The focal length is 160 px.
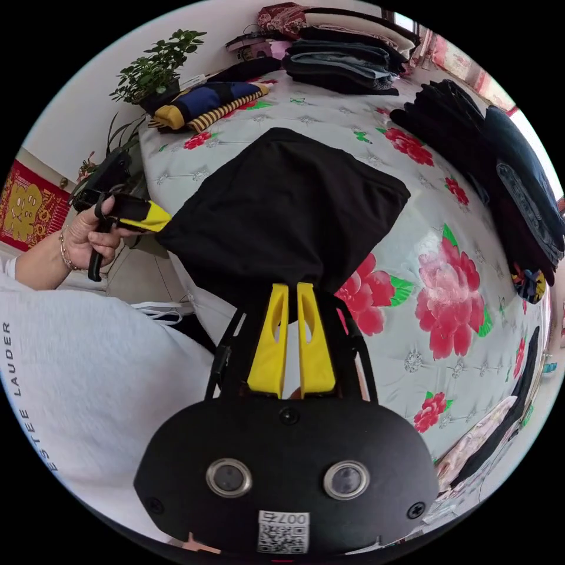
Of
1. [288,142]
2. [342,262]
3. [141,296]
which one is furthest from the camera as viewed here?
[141,296]

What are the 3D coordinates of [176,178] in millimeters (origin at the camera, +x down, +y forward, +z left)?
(-237, 265, 228)

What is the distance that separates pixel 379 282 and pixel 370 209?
0.10m

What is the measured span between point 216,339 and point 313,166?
11.83 inches

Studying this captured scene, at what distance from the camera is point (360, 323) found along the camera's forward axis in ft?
0.66

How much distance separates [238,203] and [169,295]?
42.99 inches

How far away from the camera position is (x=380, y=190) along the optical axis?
196 millimetres

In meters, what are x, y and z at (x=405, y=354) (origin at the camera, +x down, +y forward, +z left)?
(0.095, 0.184, -0.176)

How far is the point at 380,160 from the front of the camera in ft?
0.76

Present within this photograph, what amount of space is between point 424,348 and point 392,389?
79mm

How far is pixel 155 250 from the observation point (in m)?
0.98

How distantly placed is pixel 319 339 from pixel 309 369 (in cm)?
1.7

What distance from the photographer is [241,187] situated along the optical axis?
231mm

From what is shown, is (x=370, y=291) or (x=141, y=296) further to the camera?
(x=141, y=296)

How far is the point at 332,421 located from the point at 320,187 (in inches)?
10.05

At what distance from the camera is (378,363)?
0.19 meters

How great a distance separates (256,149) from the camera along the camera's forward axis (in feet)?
0.80

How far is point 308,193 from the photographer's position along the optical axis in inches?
8.56

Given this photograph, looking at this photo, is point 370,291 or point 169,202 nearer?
point 370,291

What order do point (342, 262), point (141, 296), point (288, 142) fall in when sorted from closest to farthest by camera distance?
point (342, 262) → point (288, 142) → point (141, 296)

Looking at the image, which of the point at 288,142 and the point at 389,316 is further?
the point at 288,142

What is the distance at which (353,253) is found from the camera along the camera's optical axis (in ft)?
0.63

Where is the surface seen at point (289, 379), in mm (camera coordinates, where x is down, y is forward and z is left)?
(120, 197, -10)
